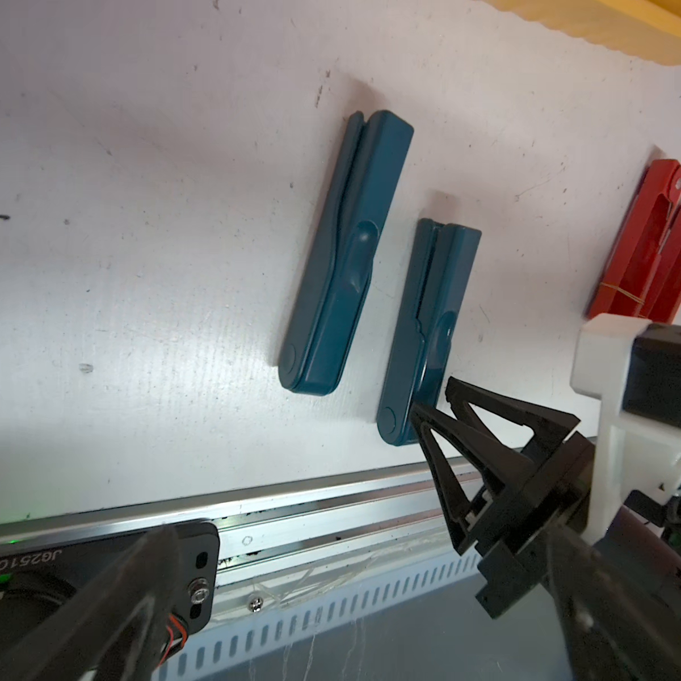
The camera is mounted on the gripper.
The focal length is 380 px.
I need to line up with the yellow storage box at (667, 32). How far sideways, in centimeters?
16.4 centimeters right
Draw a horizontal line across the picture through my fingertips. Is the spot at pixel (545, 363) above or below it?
above
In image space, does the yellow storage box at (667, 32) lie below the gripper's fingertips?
no
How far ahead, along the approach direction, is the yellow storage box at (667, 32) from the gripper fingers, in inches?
7.2 inches
